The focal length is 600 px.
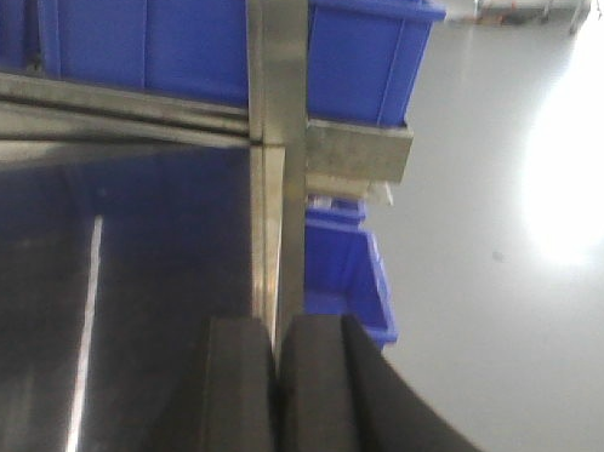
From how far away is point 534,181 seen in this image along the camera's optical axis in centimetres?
224.2

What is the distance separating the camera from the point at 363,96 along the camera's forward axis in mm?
717

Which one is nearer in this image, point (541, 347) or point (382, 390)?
point (382, 390)

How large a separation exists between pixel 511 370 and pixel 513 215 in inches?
29.73

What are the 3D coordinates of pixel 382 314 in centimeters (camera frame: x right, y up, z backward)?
(13.9, -15.3, -105.6)

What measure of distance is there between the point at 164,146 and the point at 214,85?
0.330 feet

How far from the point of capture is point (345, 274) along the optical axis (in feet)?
4.304

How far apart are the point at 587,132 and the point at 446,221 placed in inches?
43.36

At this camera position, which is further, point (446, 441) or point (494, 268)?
point (494, 268)

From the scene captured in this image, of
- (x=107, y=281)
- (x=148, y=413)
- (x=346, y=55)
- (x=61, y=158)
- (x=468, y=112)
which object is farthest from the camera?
(x=468, y=112)

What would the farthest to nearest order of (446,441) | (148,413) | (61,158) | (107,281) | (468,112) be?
1. (468,112)
2. (61,158)
3. (107,281)
4. (148,413)
5. (446,441)

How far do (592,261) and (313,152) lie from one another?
4.456 ft

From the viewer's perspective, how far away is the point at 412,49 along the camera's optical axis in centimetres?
69.5

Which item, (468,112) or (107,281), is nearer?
(107,281)

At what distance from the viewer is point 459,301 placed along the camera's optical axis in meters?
1.608

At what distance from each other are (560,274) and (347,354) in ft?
5.825

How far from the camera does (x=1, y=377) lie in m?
0.358

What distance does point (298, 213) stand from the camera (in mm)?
708

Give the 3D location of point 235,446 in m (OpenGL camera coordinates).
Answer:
(-0.009, -0.030, -0.083)

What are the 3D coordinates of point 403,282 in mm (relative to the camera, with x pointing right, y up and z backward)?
(277, -156, -1672)

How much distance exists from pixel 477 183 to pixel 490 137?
482mm

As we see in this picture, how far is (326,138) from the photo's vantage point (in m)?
0.716

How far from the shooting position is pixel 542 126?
107.06 inches
